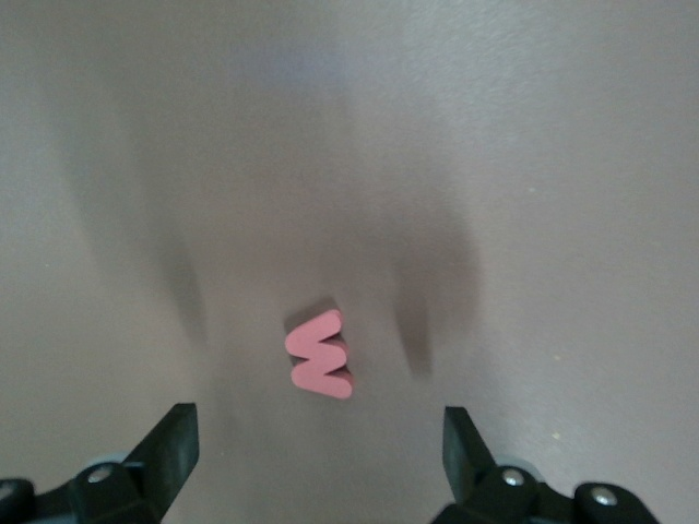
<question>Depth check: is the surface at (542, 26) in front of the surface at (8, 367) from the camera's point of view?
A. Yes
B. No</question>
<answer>A.</answer>
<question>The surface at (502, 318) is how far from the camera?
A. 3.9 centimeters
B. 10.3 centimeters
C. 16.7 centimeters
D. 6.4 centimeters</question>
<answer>C.</answer>
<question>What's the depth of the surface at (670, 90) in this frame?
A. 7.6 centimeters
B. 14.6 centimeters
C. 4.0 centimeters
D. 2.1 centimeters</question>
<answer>B.</answer>
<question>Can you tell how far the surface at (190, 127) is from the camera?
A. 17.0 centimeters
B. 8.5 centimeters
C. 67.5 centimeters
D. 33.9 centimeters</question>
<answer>A.</answer>
